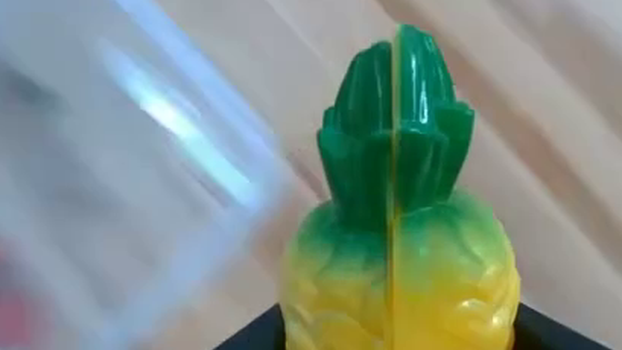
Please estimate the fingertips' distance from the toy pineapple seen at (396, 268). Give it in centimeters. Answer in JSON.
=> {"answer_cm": 3.5}
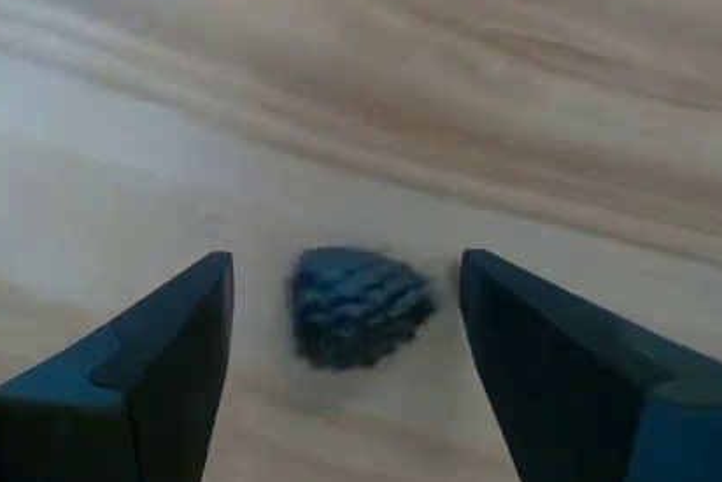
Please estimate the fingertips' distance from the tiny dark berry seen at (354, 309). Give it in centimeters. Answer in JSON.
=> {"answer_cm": 0.7}
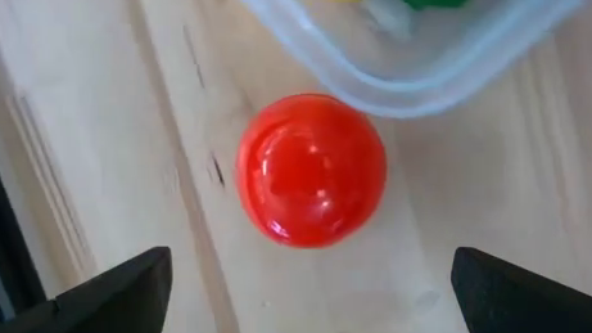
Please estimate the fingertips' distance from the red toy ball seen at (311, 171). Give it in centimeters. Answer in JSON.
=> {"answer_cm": 3.7}
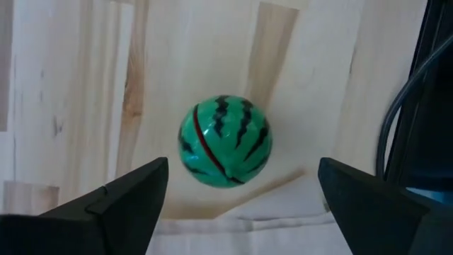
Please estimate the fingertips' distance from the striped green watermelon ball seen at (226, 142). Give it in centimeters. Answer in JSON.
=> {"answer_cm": 2.5}
